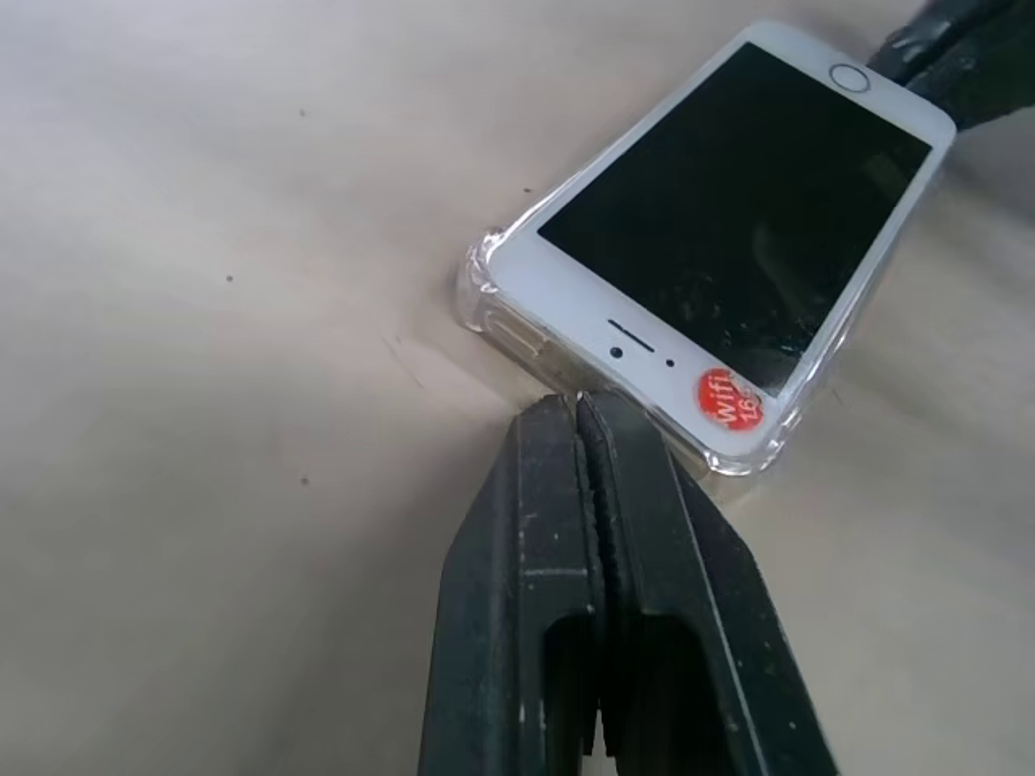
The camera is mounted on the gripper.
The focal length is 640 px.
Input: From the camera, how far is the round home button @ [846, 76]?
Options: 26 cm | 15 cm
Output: 15 cm
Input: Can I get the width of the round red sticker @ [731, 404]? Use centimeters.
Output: 1 cm.
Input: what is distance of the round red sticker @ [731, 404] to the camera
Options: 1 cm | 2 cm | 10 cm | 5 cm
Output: 10 cm
